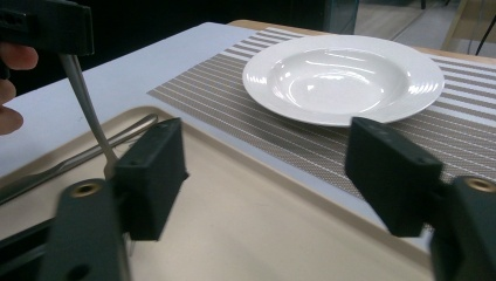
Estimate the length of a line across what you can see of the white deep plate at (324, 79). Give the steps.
Actual span ≈ 20.2 cm
Edge pixels: (243, 80), (443, 80)
Span in pixels = 443 − 243 = 200 px
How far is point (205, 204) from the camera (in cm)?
20.7
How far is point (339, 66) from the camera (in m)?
0.343
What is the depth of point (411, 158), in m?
0.072
